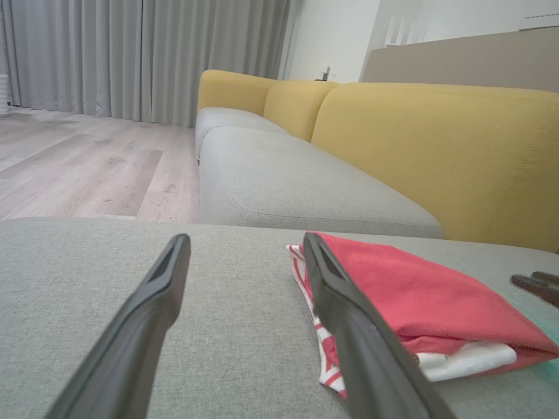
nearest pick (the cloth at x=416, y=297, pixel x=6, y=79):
cloth at x=416, y=297
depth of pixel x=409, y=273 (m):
0.26
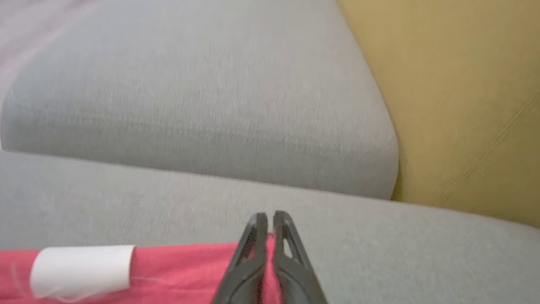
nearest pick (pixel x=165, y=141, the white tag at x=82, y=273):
white tag at x=82, y=273
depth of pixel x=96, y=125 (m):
0.35
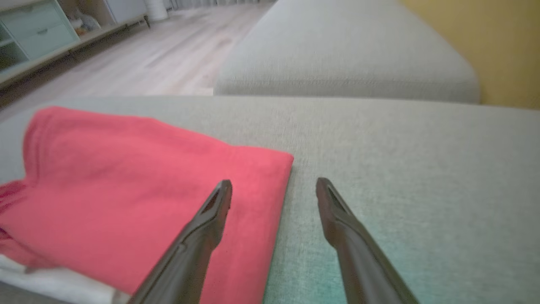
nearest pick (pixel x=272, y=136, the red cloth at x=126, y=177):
red cloth at x=126, y=177
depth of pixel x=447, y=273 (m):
0.11
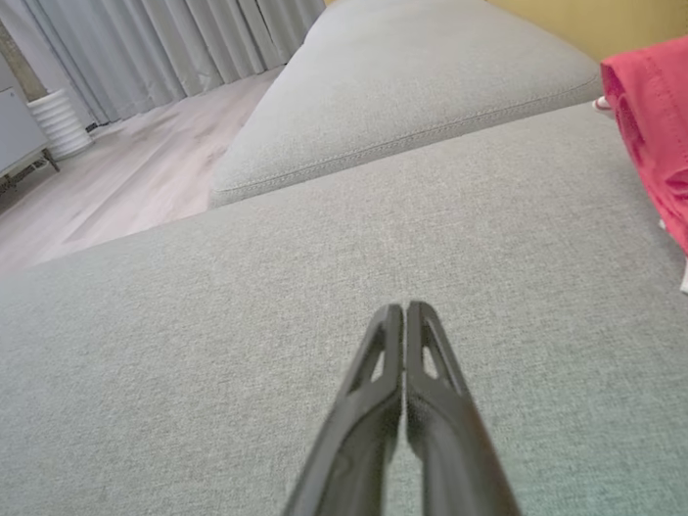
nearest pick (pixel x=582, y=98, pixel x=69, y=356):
pixel x=69, y=356
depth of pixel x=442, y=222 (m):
0.28
